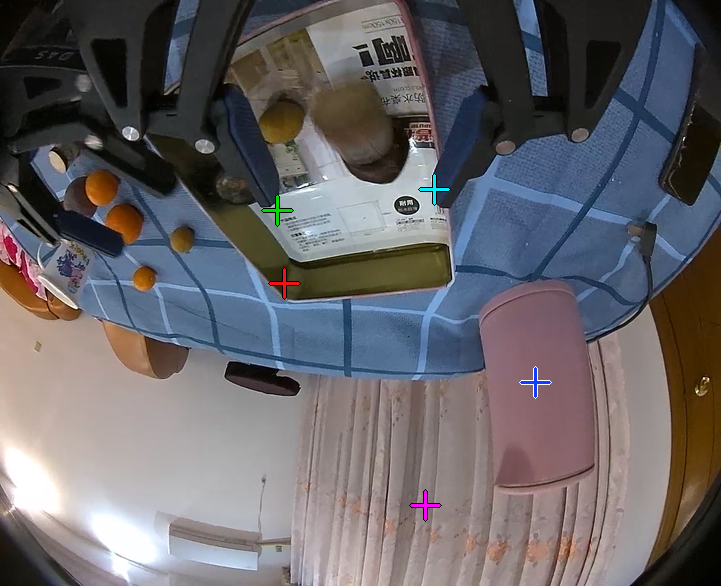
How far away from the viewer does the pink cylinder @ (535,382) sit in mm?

220mm

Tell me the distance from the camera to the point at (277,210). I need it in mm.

217mm

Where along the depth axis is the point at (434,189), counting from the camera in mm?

112mm

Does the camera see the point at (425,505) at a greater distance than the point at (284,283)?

yes

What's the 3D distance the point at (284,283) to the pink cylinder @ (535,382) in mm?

265mm

